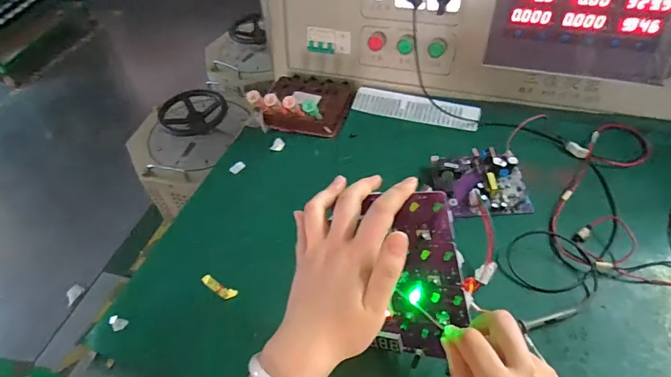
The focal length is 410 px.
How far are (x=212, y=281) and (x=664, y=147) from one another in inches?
25.42

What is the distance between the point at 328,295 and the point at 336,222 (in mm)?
63

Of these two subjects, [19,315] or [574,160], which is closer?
[574,160]

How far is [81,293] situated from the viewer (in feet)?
4.556

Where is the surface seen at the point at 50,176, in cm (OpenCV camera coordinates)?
(-145.5, -6.0, 209.3)

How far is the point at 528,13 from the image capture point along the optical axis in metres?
0.579

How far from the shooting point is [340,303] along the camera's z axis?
0.301 meters

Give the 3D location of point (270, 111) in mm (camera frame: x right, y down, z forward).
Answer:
(-105, -124, 663)

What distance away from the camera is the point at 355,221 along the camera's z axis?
34.0 centimetres

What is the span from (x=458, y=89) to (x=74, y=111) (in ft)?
7.148

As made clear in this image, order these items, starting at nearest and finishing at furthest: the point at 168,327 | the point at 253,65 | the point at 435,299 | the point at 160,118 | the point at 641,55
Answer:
the point at 435,299 < the point at 168,327 < the point at 641,55 < the point at 160,118 < the point at 253,65

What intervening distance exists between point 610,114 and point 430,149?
0.267 metres

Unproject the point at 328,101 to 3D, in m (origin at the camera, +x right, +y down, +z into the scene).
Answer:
(-0.011, -0.150, 0.701)

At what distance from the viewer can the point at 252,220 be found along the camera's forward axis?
0.580 meters

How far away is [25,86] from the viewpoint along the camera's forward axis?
2.118m

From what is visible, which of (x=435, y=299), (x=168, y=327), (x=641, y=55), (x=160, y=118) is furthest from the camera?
(x=160, y=118)

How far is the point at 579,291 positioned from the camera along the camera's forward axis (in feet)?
1.547

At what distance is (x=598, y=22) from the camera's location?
55.5 cm

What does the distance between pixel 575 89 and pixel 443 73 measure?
195 mm

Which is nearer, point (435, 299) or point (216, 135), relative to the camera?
point (435, 299)

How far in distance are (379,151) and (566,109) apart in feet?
0.968

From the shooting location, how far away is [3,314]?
4.374ft

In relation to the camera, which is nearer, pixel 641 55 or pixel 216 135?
pixel 641 55
